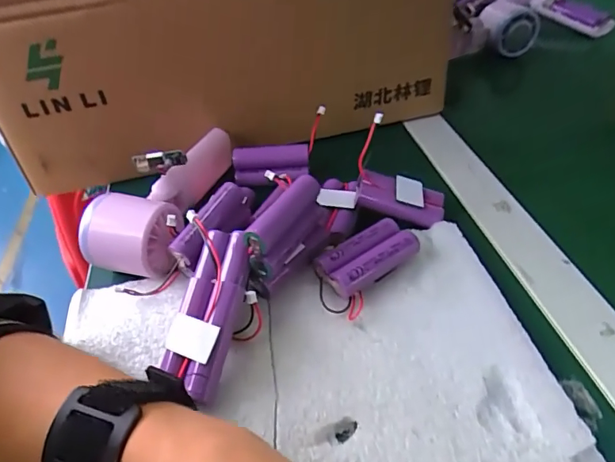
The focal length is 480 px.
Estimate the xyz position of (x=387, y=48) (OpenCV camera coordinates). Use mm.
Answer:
(62, -142, 376)

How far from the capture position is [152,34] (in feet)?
1.148

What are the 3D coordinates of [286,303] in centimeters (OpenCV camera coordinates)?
(-1.4, 4.7, 31.3)

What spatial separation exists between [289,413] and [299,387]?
0.054ft

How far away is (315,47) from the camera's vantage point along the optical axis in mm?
326

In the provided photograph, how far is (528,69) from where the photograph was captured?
2.164 feet

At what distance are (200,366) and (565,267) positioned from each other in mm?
251

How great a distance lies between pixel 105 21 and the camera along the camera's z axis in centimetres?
37.7

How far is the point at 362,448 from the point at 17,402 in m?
0.163

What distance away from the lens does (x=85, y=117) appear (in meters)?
0.397

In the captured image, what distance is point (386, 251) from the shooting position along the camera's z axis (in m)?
0.313

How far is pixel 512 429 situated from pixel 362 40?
0.256 meters

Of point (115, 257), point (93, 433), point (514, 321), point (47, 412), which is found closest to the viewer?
point (93, 433)

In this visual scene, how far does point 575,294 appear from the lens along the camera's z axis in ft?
1.046

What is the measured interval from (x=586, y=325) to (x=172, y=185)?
0.300 meters

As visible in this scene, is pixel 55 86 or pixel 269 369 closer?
pixel 269 369

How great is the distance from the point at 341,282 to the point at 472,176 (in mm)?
179

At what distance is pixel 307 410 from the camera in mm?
253

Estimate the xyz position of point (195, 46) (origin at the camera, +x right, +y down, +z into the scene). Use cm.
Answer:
(-8.2, -13.4, 34.6)

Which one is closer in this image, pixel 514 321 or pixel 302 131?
pixel 514 321

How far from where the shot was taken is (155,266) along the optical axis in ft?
1.092

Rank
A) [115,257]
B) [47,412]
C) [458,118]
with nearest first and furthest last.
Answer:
[47,412] < [115,257] < [458,118]

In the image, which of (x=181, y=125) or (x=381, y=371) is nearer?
(x=381, y=371)
